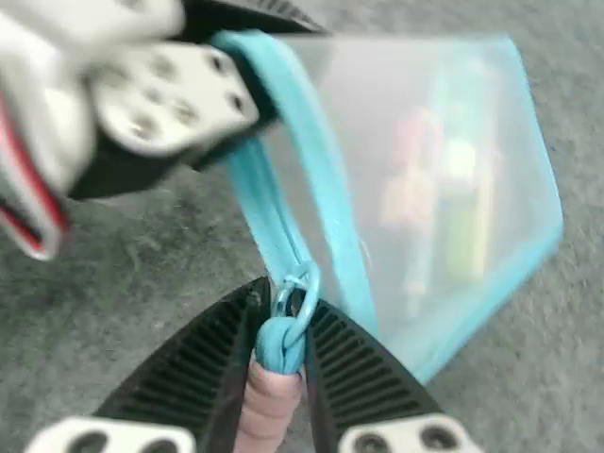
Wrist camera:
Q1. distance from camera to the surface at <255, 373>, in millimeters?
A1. 120 mm.

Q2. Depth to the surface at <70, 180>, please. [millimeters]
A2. 84 mm.

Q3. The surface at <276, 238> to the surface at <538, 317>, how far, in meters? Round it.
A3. 0.20 m.

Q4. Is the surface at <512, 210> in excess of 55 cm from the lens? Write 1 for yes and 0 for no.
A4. 0

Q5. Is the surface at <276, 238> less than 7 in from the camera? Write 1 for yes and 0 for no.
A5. 1

